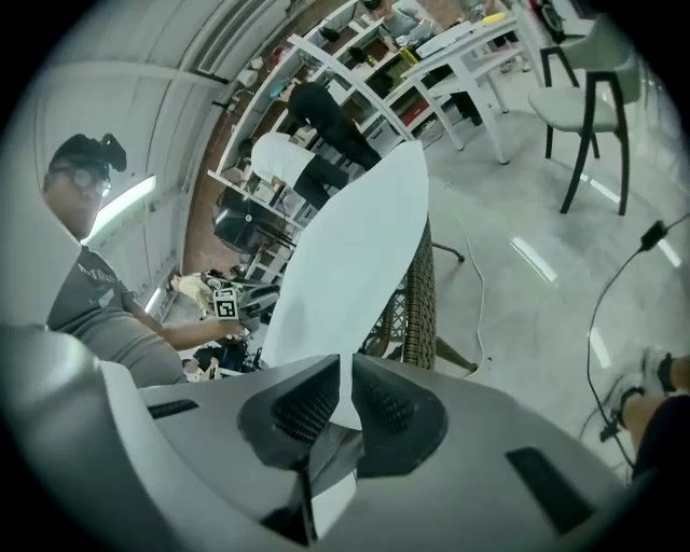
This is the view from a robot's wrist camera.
Comparing point column 248, row 201 and point column 455, row 139, the more distant object is point column 248, row 201.
Measured from the camera, the farther of point column 466, row 314 and point column 237, row 198 is point column 237, row 198.
The distance from the camera to point column 390, row 135 is 1.6m.
